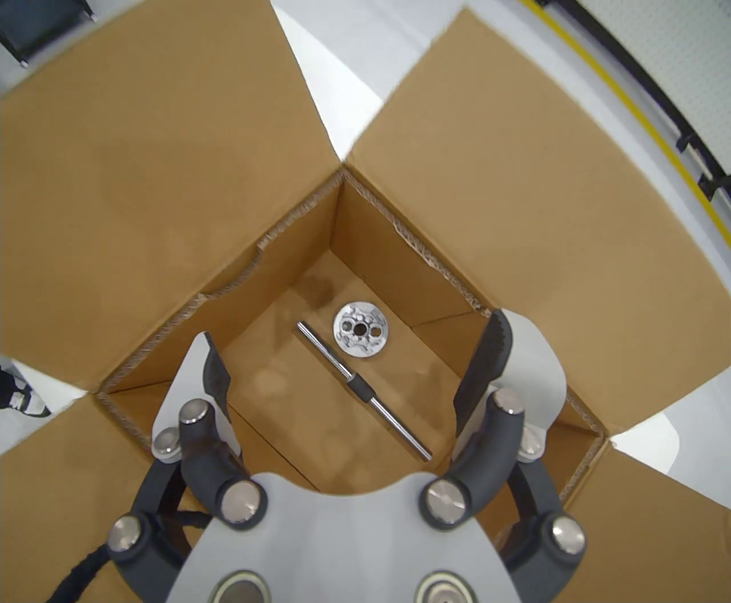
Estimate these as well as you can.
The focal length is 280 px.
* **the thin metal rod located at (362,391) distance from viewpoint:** 13 in
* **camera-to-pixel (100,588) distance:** 5 in
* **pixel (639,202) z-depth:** 6 in
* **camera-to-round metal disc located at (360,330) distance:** 12 in
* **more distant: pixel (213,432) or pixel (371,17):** Pixel (371,17)
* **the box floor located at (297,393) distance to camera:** 13 in
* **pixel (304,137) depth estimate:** 7 in
